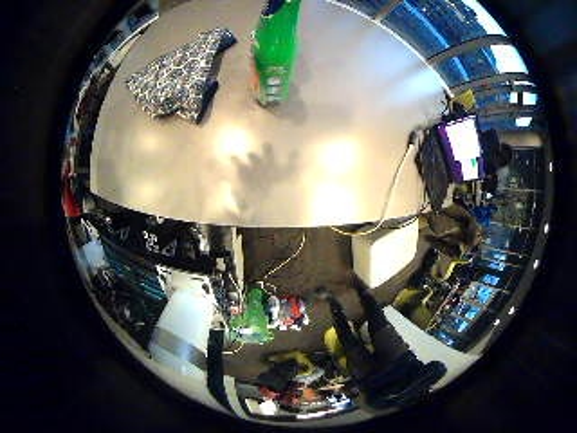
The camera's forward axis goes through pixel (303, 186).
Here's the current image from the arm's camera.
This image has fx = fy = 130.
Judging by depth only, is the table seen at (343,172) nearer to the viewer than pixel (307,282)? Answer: yep
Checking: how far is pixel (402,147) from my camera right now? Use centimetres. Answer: 39.3 centimetres
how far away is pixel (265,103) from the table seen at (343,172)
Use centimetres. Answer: 22.9 centimetres
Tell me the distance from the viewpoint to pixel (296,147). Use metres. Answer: 0.283 metres
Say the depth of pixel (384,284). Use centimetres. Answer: 135.1 centimetres
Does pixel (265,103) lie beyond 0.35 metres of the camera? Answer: nope
